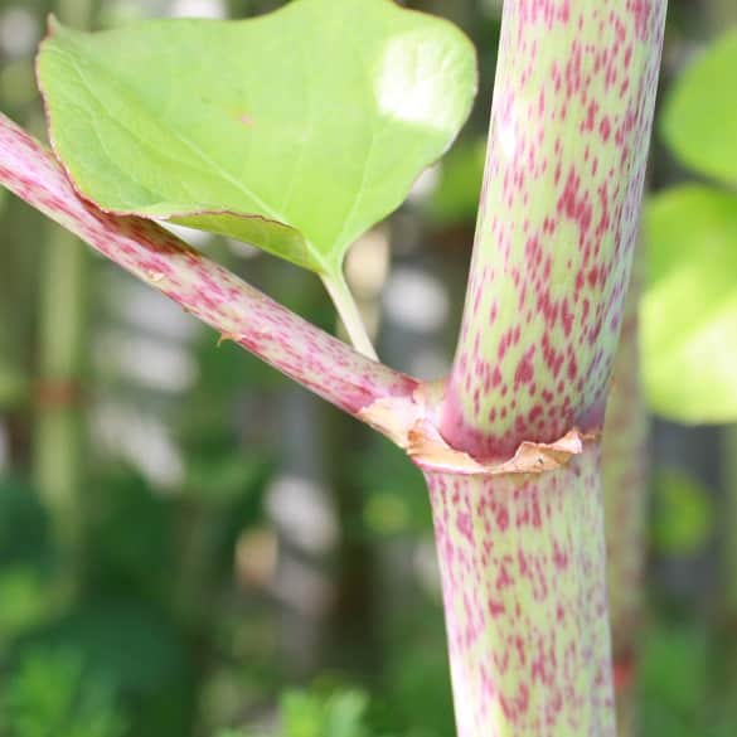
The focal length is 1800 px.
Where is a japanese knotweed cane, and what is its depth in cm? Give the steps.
Pixel: (625, 513)
Endpoints: (625, 736), (633, 279)
Size in the image = sqrt((633 - 625)**2 + (736 - 279)**2) = 457 px
True size ~ 8.7 cm
Distance from the camera = focal length * true size / size in the image = 1800 * 8.7 / 457 = 34.3 cm
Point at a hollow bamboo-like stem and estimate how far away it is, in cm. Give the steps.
Pixel: (527, 600)
Endpoints: (514, 474), (539, 736)
Size in the image = sqrt((539 - 514)**2 + (736 - 474)**2) = 263 px
True size ~ 3.8 cm
Distance from the camera = focal length * true size / size in the image = 1800 * 3.8 / 263 = 26.0 cm
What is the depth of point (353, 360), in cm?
25.8
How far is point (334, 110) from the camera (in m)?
0.287
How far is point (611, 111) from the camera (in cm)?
24.1
